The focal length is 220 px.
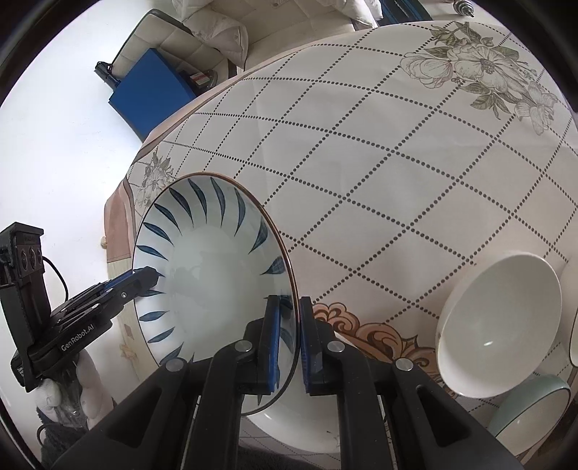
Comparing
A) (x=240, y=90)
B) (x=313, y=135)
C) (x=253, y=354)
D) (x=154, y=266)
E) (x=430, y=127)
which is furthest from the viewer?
(x=240, y=90)

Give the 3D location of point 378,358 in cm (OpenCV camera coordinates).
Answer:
(9.1, 11.4, 19.0)

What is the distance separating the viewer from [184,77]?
62.5cm

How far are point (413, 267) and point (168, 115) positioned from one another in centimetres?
92.8

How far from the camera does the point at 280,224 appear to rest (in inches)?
9.13

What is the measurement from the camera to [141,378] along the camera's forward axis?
0.631 m

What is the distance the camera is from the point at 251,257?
137mm

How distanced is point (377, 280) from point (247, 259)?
118 millimetres

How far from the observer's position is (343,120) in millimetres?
185

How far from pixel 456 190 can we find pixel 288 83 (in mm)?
208

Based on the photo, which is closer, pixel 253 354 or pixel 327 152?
pixel 253 354

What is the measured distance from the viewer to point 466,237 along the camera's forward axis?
142 mm

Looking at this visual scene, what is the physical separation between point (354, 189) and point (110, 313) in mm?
228

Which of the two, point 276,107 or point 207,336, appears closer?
point 207,336

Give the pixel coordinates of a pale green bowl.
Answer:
[531,408]

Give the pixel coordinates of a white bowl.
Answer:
[498,325]

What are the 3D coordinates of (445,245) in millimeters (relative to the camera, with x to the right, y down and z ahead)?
(133, 0, 153)

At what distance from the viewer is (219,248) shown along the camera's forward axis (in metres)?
0.151

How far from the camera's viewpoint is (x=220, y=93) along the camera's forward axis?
26.1cm
